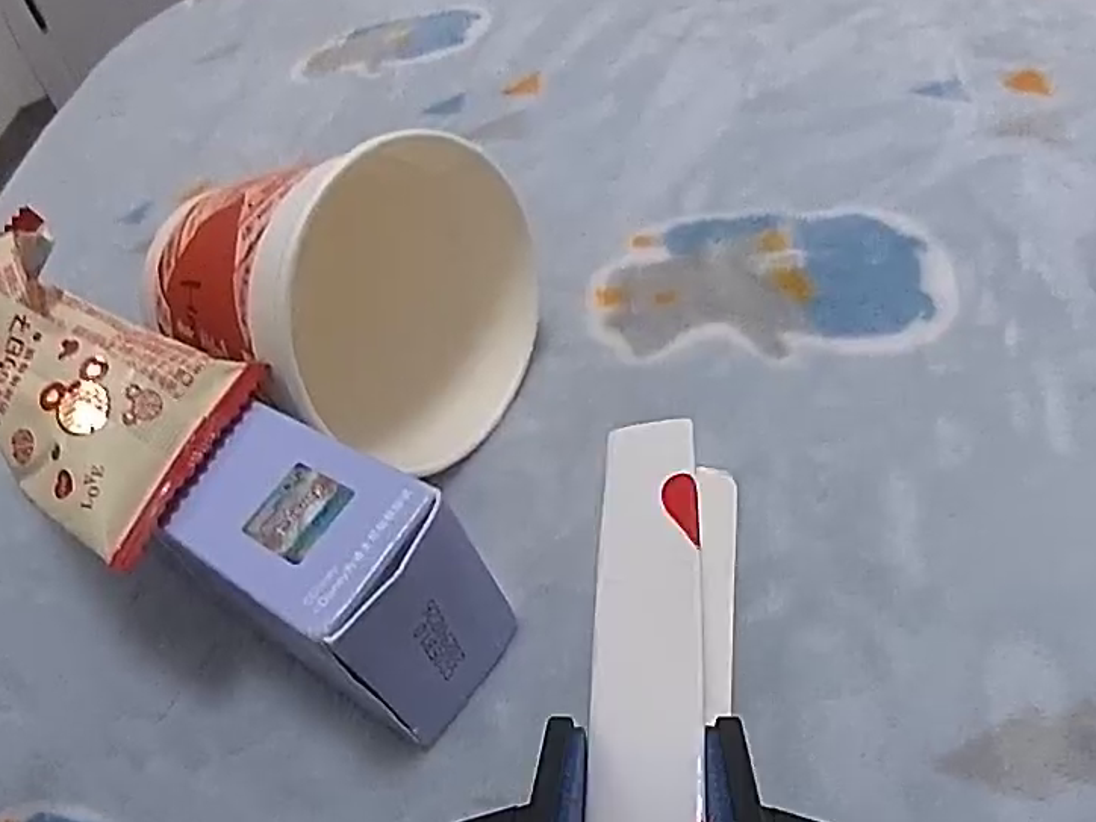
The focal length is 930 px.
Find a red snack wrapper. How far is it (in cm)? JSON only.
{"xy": [68, 409], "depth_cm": 15.2}
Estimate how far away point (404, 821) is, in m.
0.16
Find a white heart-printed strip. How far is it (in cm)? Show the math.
Position in the image: (651, 621)
Opposite edges: (589, 711), (716, 719)
Apparent size = sqrt((716 - 589)^2 + (719 - 711)^2) = 127 px
Real size: about 1.7 cm
Depth = focal length * real size / apparent size = 930 * 1.7 / 127 = 12.4 cm
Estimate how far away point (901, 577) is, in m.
0.17
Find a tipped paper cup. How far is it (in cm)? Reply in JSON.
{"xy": [371, 303], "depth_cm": 17.5}
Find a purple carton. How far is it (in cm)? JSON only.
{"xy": [356, 591], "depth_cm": 13.5}
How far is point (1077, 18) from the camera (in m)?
0.27
